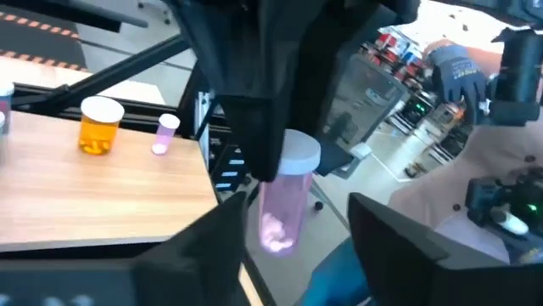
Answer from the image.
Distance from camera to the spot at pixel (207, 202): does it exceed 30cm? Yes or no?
yes
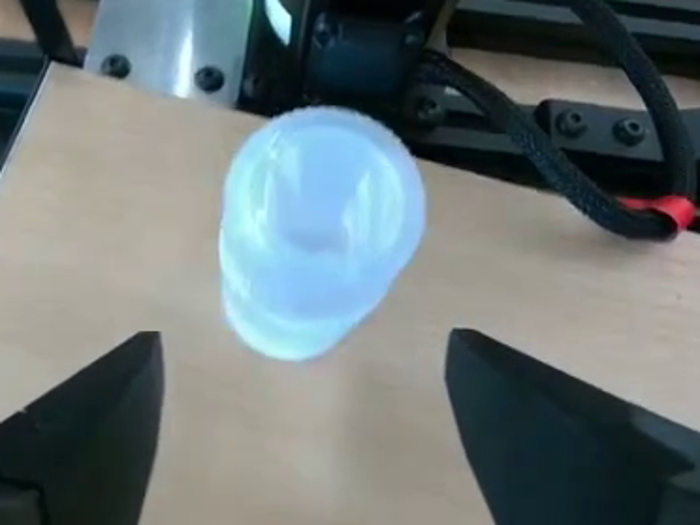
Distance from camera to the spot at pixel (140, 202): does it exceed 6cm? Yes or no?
yes
